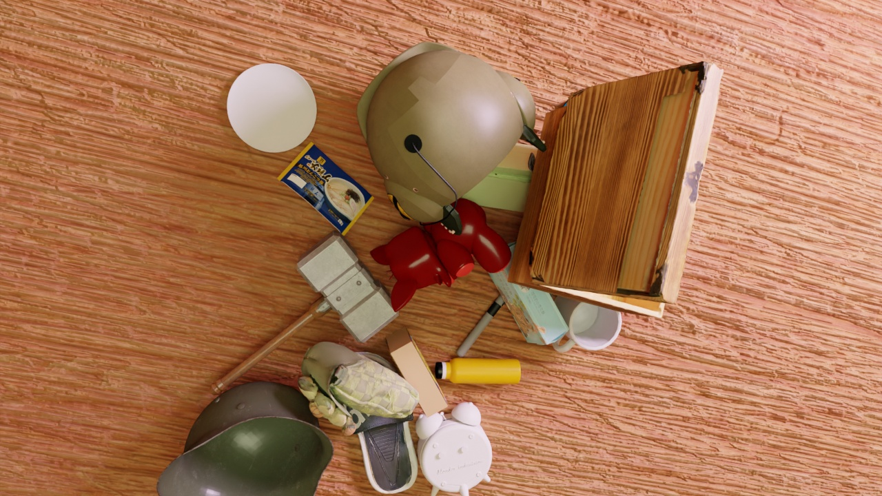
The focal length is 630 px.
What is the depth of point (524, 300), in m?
1.02
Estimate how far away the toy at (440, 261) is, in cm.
99.4
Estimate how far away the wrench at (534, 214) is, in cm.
105.0
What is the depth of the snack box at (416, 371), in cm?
104.8
